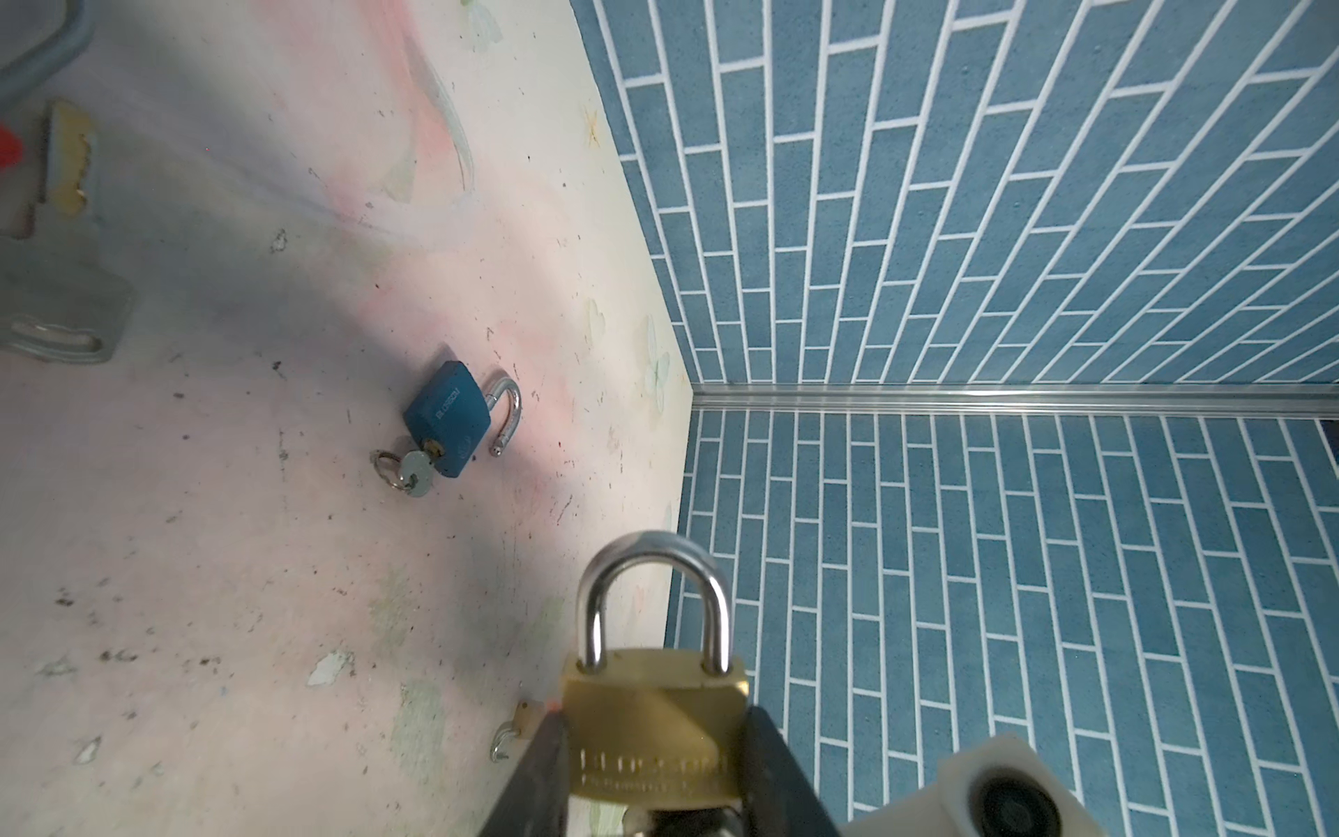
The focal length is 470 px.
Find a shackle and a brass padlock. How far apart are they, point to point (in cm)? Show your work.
Shackle: pixel (644, 547), depth: about 8.9 cm
Brass padlock: pixel (653, 704), depth: about 8.7 cm
Gap across the image: about 2.7 cm
Depth gap = 8.9 - 8.7 = 0.2 cm
Straight-line distance = sqrt(gap across the image^2 + depth gap^2) = sqrt(2.7^2 + 0.2^2) = 2.7 cm
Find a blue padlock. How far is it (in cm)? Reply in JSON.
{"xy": [448, 420], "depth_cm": 20.4}
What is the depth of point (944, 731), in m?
0.60
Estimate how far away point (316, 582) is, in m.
0.17
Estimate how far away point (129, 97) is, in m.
0.12
